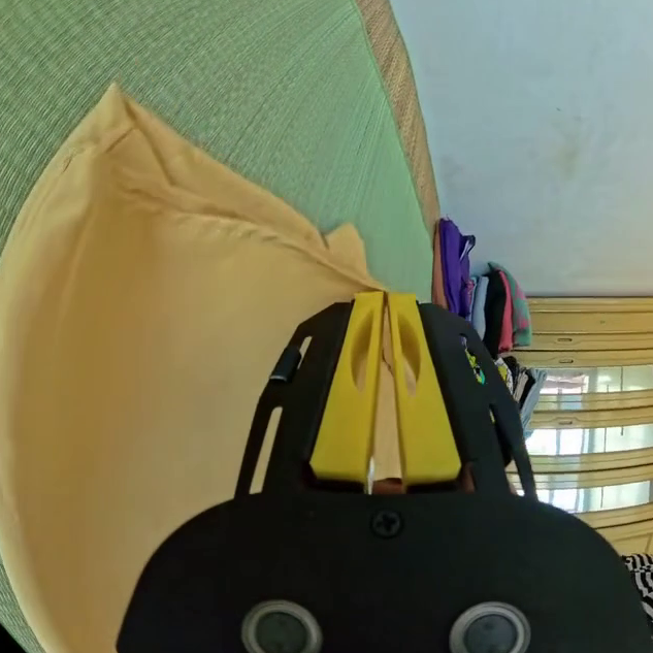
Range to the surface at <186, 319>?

The camera sees the surface at <186, 319> at a depth of 17.7 cm.

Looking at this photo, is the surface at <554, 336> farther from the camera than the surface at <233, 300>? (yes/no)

yes

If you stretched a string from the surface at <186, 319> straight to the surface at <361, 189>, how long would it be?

distance from the surface at <186, 319> to the surface at <361, 189> is roughly 36.0 cm

